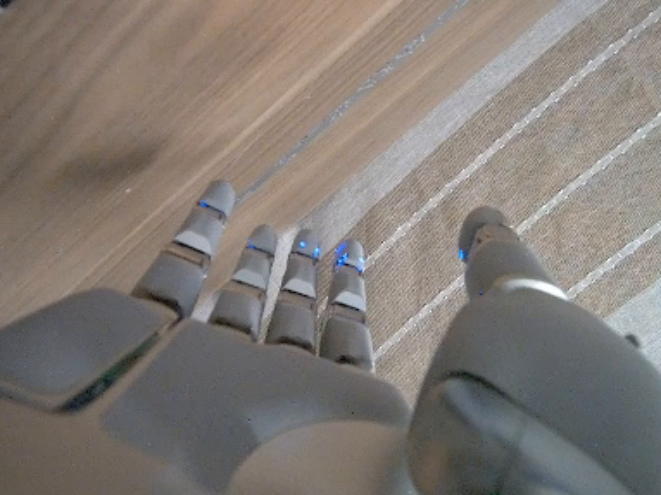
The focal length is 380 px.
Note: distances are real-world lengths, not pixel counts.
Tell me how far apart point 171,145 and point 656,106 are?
0.61 metres

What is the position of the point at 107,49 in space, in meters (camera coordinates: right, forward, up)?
(-0.076, 0.135, 0.063)

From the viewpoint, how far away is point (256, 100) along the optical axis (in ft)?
0.74

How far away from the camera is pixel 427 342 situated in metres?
0.56

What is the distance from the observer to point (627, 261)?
51.1 cm

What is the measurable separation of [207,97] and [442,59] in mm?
286

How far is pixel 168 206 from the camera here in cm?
26.2

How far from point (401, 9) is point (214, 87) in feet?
0.44

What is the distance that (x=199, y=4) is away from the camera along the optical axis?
0.14 m

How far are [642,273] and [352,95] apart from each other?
47.3 centimetres

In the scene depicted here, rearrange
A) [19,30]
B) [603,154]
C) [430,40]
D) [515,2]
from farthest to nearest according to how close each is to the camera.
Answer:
[603,154] → [515,2] → [430,40] → [19,30]

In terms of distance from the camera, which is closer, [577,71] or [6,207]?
[6,207]

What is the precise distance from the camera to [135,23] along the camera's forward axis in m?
0.13

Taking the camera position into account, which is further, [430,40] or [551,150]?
[551,150]

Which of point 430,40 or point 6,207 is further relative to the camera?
point 430,40

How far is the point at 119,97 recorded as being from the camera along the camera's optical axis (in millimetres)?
157

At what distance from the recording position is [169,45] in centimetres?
15.2

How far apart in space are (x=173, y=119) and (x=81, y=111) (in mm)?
45

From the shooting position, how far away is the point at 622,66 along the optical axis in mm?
507

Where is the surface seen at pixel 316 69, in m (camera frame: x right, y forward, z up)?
(-0.008, 0.242, 0.102)

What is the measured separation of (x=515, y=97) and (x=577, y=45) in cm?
9.9

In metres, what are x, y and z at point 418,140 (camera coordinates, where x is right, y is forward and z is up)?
(0.130, 0.560, 0.144)

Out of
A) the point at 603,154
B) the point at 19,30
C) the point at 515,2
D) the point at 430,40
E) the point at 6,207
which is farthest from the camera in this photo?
the point at 603,154
